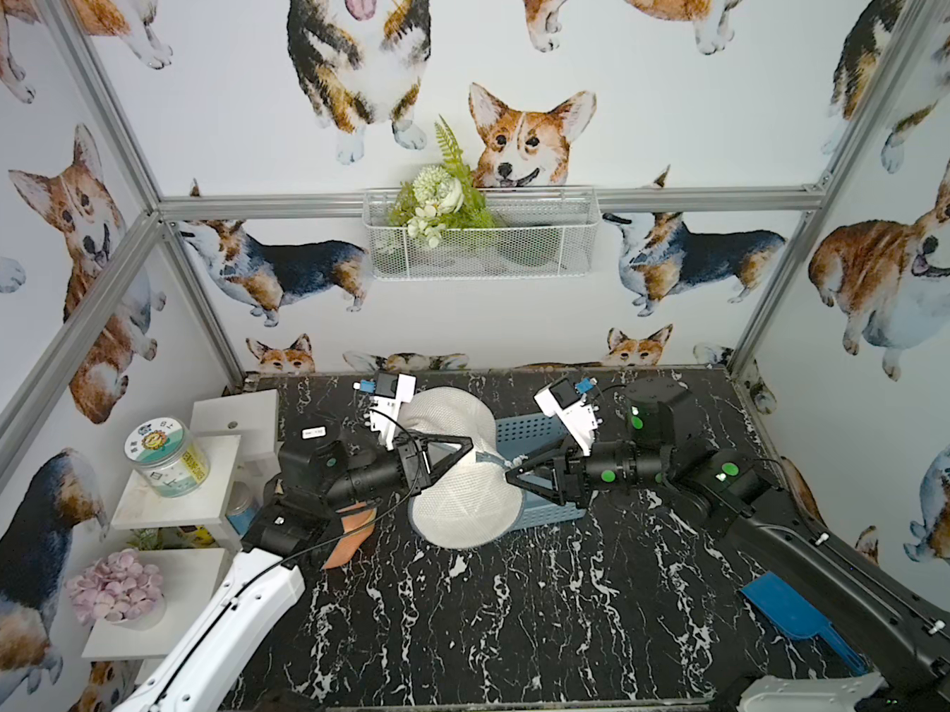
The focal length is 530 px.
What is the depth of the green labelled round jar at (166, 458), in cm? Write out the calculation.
Real size ~ 9.9 cm
Edges: (140, 483), (192, 432)
Apparent size = sqrt((192 - 140)**2 + (483 - 432)**2) = 73 px
Distance from the camera = focal length * real size / apparent size = 530 * 9.9 / 73 = 71.9 cm
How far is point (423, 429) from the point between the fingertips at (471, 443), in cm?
6.3
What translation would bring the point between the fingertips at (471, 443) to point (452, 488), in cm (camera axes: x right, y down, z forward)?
-2.4, 5.9, 1.4
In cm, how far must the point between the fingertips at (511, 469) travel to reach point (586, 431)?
11.1
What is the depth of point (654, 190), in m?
0.956
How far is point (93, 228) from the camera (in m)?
0.794
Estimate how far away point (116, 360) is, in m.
0.837
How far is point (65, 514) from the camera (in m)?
0.722
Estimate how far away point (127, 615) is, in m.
0.639
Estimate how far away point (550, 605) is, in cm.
88.8
